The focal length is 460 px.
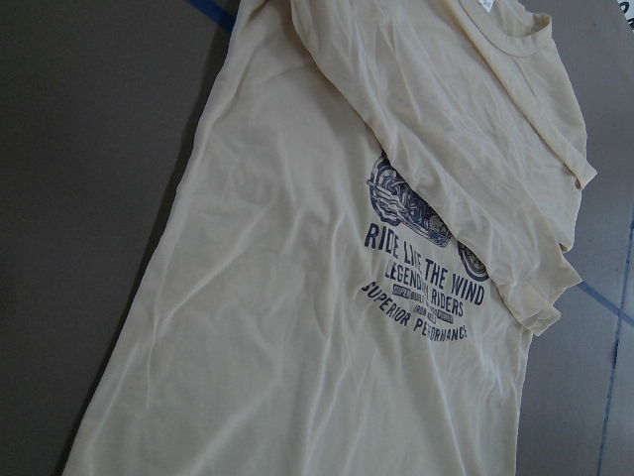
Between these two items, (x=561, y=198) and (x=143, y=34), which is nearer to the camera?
(x=143, y=34)

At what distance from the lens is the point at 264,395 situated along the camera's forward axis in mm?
269

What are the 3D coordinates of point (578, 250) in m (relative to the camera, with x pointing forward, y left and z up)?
(0.546, -0.309, -0.011)

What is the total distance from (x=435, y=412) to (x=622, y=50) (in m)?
0.593

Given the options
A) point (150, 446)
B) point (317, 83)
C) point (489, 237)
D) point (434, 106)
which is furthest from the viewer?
point (489, 237)

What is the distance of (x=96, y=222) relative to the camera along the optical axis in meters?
0.214

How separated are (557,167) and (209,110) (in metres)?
0.402

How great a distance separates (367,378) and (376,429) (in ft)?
0.132

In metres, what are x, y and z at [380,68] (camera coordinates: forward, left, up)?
(0.329, -0.045, 0.123)

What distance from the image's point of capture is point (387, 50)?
33.0cm

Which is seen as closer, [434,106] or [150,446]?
[150,446]

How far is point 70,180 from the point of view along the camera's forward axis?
0.207m

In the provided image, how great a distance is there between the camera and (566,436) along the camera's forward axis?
525mm

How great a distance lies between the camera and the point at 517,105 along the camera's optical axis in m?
0.447

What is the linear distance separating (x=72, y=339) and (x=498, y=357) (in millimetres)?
358

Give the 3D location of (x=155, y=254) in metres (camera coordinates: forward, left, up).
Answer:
(0.230, 0.081, -0.007)

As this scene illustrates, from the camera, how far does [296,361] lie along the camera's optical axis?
0.931 feet

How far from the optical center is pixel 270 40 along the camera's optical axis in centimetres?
27.3

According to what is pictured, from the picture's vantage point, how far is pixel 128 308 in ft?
0.732

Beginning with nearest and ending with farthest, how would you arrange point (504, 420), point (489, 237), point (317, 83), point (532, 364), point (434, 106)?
point (317, 83) < point (434, 106) < point (489, 237) < point (504, 420) < point (532, 364)

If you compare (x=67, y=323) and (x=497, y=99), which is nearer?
(x=67, y=323)

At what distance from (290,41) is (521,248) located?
298mm

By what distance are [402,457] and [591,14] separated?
577mm
